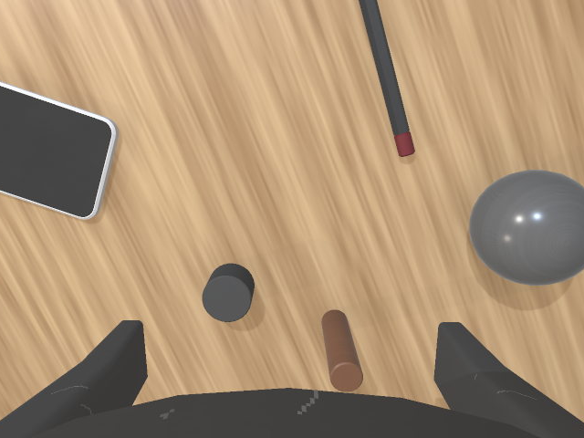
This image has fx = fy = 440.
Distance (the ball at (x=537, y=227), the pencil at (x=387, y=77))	118 millimeters
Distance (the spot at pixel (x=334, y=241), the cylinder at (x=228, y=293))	78 millimeters
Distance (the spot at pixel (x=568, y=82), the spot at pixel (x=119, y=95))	279 millimeters
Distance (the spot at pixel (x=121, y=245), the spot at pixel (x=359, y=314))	171 millimeters
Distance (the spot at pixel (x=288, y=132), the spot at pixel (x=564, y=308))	222 millimeters
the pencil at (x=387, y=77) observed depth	267 millimeters
